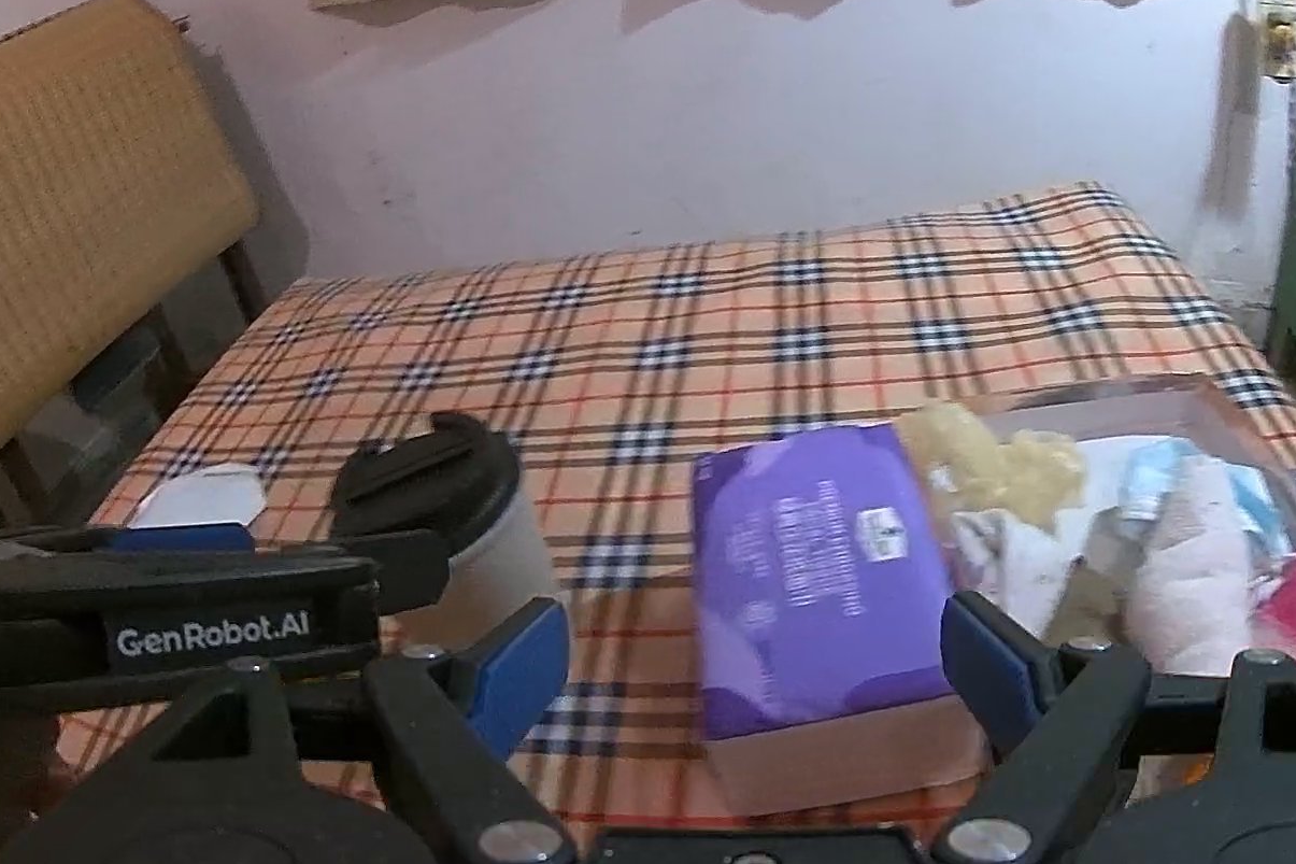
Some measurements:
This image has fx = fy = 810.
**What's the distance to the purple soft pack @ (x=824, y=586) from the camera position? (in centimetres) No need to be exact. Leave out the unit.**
29

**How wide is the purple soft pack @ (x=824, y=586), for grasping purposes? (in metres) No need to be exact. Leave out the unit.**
0.09

